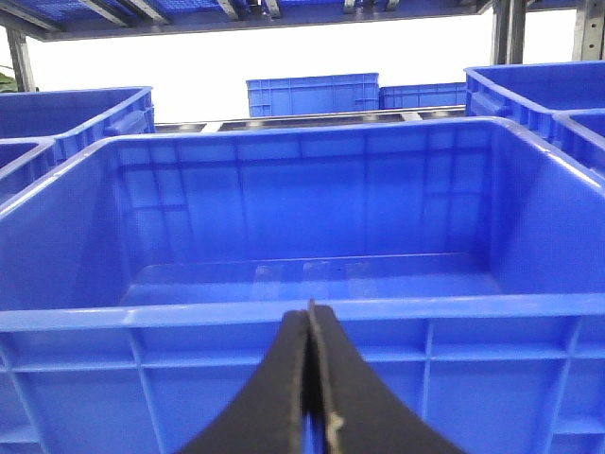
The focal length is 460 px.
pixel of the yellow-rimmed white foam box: Yellow-rimmed white foam box not found.
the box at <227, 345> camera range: 220 millimetres.
